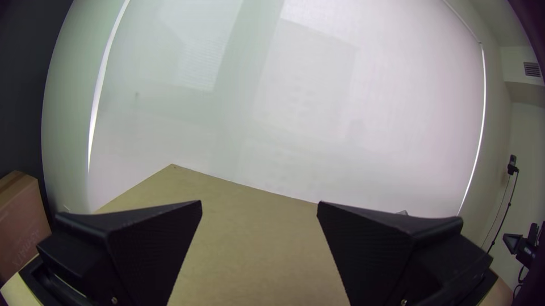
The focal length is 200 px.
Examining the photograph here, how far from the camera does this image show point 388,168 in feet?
1.899

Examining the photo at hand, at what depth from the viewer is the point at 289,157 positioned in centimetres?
56.6

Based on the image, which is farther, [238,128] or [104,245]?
[238,128]

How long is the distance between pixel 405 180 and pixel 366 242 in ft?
2.415

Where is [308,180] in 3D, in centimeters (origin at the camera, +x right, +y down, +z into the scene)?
(14.6, 7.6, 58.0)

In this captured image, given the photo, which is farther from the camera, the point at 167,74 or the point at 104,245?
the point at 167,74

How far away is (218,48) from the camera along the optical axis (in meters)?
0.502

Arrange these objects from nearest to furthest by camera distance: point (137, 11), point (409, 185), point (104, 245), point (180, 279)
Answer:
point (104, 245), point (180, 279), point (137, 11), point (409, 185)

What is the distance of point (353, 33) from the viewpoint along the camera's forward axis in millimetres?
492

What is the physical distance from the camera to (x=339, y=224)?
84mm

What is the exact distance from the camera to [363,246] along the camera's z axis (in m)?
0.063

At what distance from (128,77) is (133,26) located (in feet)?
0.676

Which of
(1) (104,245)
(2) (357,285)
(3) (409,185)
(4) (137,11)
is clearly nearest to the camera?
(1) (104,245)

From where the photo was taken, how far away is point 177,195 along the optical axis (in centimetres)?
39.6

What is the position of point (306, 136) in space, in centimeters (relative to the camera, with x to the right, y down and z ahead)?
(13.4, -5.4, 55.6)

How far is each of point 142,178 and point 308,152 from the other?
542mm

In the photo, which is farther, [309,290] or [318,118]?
[318,118]

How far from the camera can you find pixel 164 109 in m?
0.533

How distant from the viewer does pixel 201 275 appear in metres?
0.214

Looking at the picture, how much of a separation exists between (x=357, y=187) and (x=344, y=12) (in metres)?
0.592

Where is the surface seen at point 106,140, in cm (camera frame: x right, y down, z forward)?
(-55.3, -5.5, 54.6)

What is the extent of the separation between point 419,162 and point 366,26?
54.1cm

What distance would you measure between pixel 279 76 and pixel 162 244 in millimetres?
534
